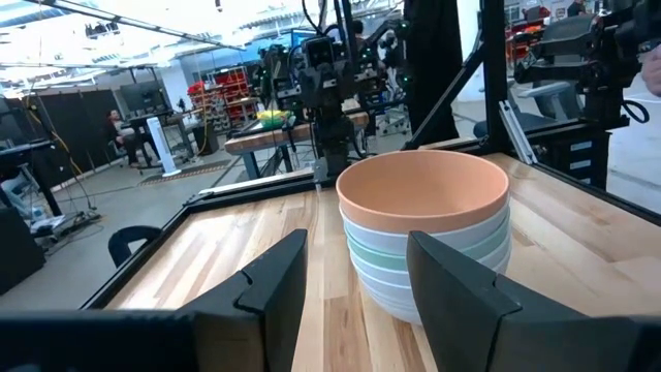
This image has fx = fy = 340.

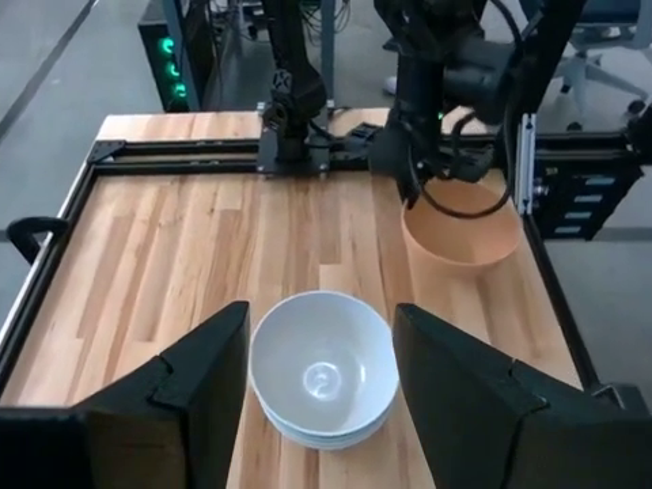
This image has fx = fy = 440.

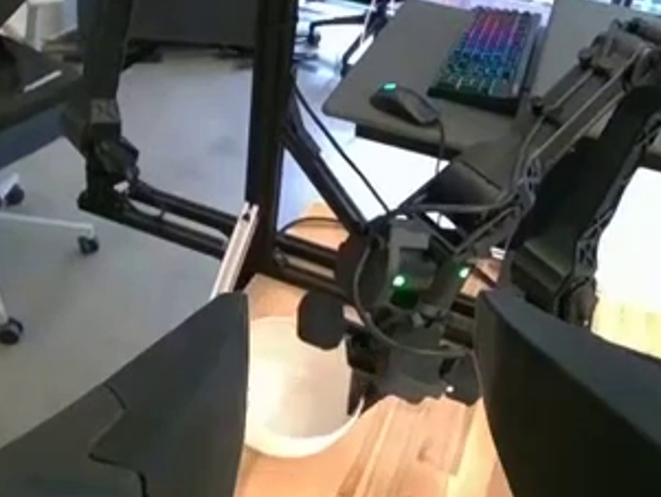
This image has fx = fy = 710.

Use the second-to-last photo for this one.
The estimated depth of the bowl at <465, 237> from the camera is 0.68 metres.
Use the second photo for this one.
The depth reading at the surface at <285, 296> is 0.63 metres.
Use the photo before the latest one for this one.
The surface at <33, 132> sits 2.33 metres from the camera.
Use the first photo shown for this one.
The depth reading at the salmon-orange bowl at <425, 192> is 0.36 metres.
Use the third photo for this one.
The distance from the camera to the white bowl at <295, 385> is 0.82 metres.
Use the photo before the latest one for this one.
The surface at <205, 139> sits 0.84 metres from the camera.
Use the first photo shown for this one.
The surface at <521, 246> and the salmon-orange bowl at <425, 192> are 0.16 metres apart.
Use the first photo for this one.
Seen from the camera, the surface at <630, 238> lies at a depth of 0.38 metres.
